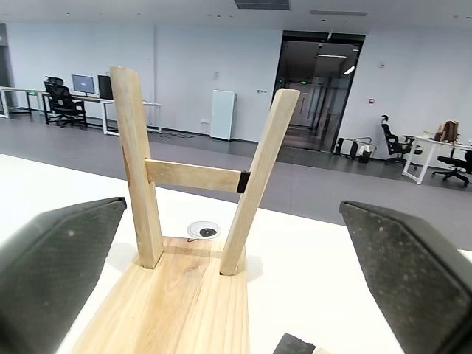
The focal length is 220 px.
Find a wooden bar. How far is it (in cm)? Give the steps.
Location: (285, 99)
Edges: (223, 274), (289, 89)
Size in the image = √((289 − 223)² + (274 − 89)²) = 196 px
Real size ≈ 21.9 cm
Depth = focal length × real size / size in the image = 220 × 21.9 / 196 = 24.6 cm
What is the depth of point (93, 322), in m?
0.20
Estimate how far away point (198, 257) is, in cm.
28.6
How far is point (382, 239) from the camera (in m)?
0.07
